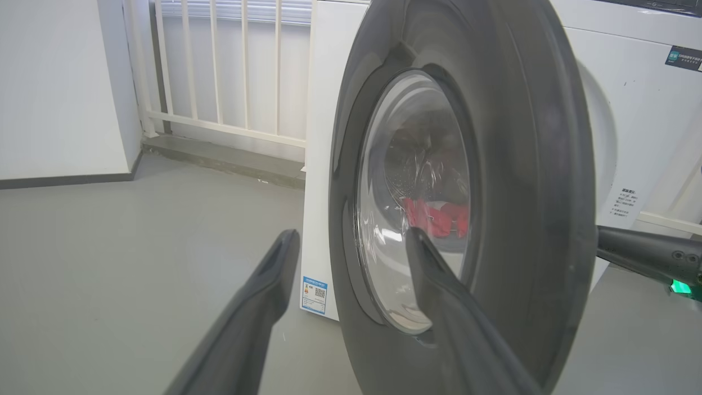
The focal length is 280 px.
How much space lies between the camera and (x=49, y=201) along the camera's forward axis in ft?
3.653

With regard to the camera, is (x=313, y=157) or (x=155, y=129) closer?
(x=313, y=157)

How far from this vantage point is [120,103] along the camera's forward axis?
1164mm

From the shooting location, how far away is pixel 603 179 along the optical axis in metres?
0.423

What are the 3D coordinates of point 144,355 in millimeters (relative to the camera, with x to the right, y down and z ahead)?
(-464, 357, 604)

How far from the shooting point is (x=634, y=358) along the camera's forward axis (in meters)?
0.705

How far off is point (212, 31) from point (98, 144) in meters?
0.711

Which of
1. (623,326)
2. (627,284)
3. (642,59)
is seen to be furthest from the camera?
(627,284)

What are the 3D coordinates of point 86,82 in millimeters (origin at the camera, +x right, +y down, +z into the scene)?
(-1072, -464, 1050)

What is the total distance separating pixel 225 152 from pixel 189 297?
89.1 cm

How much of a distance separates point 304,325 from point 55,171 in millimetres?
1340

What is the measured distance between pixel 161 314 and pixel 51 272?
1.369 feet

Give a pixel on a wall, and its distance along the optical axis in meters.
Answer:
(54, 79), 1.002 meters

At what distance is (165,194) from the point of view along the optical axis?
49.38 inches

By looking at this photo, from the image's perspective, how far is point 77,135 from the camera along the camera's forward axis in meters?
1.122

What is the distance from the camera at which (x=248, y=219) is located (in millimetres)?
1127

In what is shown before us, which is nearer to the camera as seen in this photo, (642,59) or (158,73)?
(642,59)

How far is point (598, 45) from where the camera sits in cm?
36.2

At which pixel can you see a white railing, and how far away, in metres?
(217, 62), 1.180 metres
